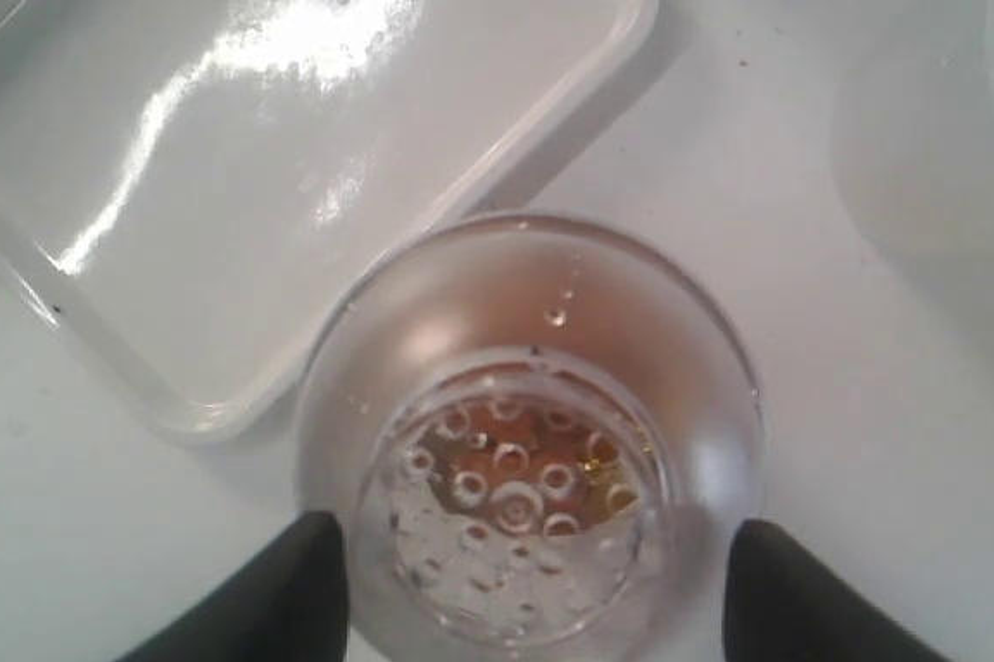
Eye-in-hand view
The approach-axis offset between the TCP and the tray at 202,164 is 8.4in.
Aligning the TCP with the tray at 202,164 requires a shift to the left.
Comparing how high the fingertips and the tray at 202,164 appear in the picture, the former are lower.
